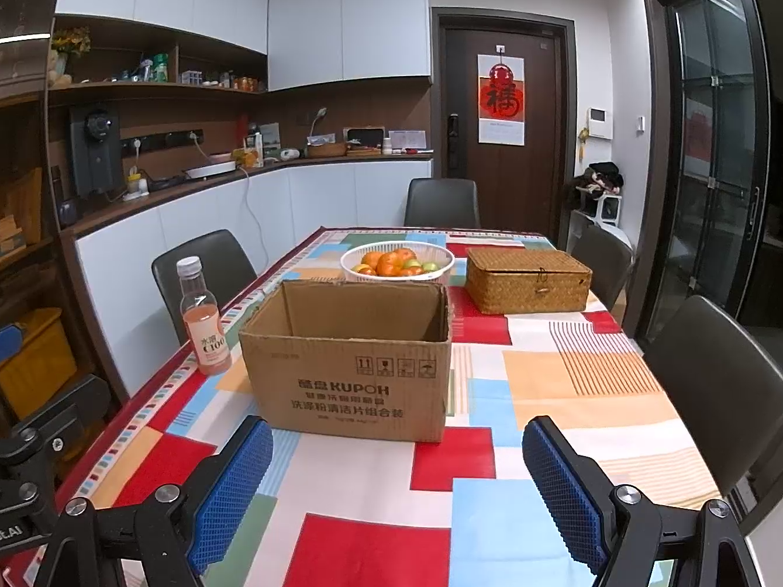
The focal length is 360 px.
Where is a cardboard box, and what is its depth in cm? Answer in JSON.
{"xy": [348, 359], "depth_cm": 36.9}
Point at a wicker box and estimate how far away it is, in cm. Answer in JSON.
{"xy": [510, 280], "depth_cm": 69.0}
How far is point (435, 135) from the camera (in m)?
2.150
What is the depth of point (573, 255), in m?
1.065
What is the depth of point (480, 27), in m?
1.886
